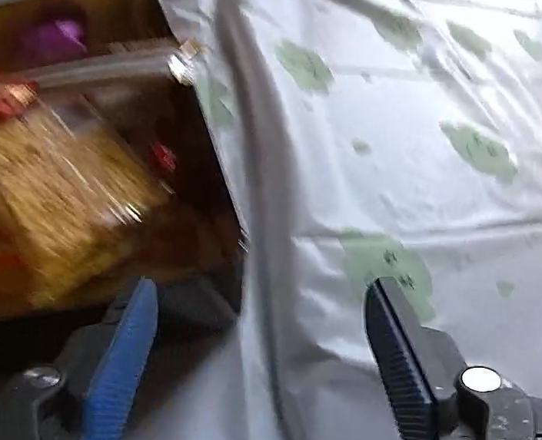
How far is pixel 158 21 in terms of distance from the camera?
29.4 cm

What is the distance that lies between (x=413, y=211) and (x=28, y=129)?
21.5 cm

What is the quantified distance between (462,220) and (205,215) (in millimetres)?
152

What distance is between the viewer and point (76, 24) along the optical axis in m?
0.324

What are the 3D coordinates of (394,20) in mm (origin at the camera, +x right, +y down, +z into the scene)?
(124, -193, 424)

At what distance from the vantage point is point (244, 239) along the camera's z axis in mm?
174

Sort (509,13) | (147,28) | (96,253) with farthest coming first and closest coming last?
(509,13) > (147,28) > (96,253)

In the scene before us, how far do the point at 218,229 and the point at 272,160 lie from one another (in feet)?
0.273

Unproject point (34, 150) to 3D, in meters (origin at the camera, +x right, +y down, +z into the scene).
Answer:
(-0.114, -0.031, 0.206)

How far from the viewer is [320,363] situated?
0.203 metres

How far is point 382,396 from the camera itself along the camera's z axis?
19.5cm

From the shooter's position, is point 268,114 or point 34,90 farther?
point 268,114

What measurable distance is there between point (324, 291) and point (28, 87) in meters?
0.190

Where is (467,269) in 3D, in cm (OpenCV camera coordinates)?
(10.7, 3.0, 24.3)

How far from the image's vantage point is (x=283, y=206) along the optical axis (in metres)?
0.257

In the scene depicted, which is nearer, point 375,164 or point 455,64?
point 375,164

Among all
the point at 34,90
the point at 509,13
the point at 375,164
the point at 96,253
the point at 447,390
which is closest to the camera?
the point at 447,390

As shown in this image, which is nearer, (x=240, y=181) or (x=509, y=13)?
(x=240, y=181)

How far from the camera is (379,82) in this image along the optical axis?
35.1 centimetres

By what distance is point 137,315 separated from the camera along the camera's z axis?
0.336ft

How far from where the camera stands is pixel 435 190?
0.280m

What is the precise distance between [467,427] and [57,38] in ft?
1.050

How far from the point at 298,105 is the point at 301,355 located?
0.576 ft
